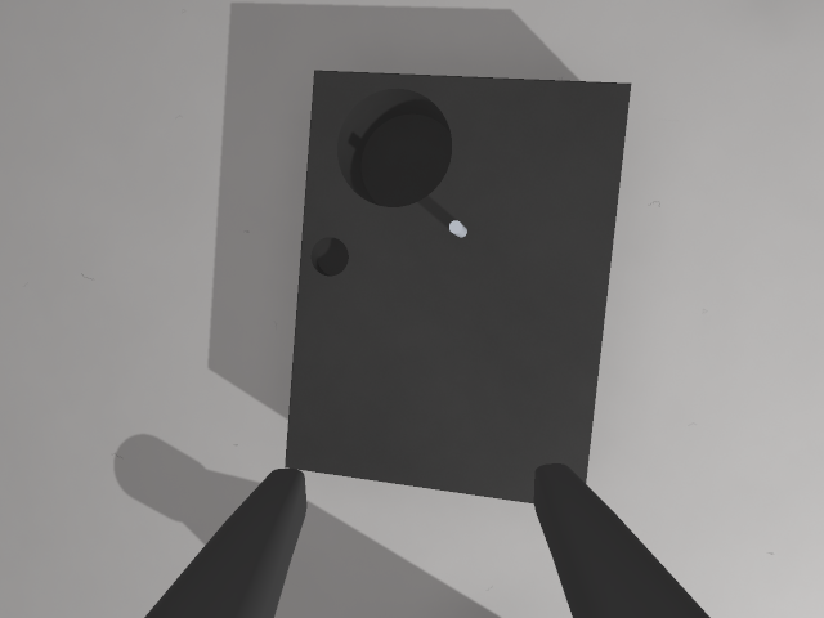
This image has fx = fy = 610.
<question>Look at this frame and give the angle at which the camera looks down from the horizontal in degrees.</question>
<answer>About 80°</answer>
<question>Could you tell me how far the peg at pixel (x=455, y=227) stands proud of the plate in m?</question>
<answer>About 0.03 m</answer>
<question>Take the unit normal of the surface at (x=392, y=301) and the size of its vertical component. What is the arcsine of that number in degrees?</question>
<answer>About 90°</answer>
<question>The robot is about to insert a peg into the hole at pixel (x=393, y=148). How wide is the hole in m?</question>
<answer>About 0.05 m</answer>
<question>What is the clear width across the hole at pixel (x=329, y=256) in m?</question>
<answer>About 0.02 m</answer>
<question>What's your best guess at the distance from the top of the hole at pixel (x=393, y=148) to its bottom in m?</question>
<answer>About 0.05 m</answer>
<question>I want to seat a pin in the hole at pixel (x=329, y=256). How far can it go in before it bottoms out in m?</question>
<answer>About 0.01 m</answer>
